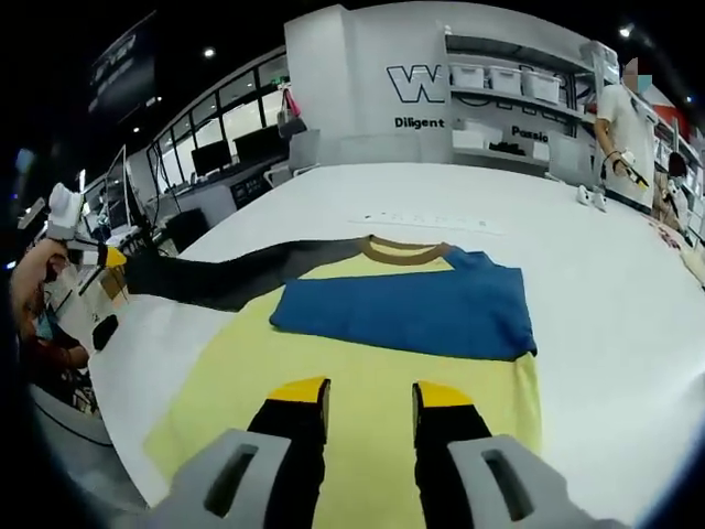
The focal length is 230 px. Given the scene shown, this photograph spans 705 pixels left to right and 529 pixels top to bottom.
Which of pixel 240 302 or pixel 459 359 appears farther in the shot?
pixel 240 302

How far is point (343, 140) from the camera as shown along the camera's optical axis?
1003 mm

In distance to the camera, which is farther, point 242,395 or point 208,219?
point 208,219

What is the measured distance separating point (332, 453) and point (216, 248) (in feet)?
1.62

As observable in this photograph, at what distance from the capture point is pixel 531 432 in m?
0.12

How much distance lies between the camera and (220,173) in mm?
2067

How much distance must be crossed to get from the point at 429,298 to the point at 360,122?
101.64 inches

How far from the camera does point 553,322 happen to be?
201 millimetres

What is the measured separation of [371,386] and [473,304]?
14.0 centimetres

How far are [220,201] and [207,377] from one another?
2.14 meters

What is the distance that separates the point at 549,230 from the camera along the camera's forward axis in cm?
36.3

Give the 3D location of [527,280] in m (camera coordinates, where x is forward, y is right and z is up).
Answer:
(0.263, 0.219, -0.006)

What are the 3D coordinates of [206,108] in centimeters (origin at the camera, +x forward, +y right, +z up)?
(266.9, -296.0, 310.5)

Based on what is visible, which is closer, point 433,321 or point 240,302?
point 433,321

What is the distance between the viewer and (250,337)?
240 millimetres

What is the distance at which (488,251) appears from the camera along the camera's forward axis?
1.067ft

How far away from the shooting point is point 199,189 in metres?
1.75
